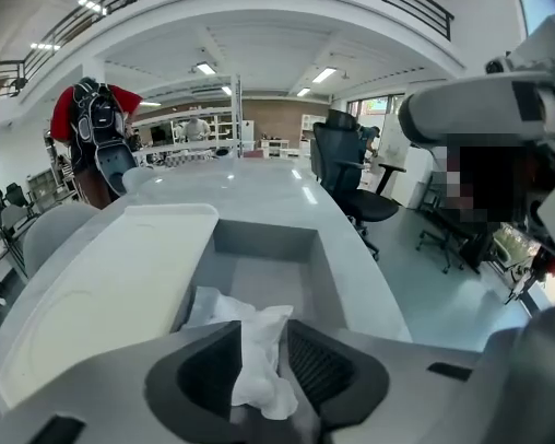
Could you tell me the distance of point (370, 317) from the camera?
0.156 m

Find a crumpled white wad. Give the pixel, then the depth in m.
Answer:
(250, 329), 0.118 m

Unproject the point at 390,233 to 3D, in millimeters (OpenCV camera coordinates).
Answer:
(1349, 108, 1775)

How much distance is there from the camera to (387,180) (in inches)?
51.18

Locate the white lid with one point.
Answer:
(103,292)

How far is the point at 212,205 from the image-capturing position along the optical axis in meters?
0.380

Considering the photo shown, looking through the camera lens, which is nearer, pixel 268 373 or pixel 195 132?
pixel 268 373

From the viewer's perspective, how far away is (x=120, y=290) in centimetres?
8.7

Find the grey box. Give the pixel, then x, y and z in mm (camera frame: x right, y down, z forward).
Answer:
[266,240], at (-15, 23, 210)

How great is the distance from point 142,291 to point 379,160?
4.183m

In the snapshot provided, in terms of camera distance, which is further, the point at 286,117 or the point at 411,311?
the point at 286,117

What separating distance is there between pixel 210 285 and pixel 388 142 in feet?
13.203

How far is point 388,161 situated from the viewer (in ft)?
9.743

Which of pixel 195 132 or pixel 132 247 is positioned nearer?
pixel 132 247

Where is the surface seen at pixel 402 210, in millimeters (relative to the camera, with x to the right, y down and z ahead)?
(2133, -242, 2492)

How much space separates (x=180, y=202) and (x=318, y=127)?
1.238 meters

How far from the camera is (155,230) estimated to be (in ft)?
0.499

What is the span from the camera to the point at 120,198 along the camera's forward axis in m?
0.426

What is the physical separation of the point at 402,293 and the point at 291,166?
47.42 inches

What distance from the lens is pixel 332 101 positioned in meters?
4.744
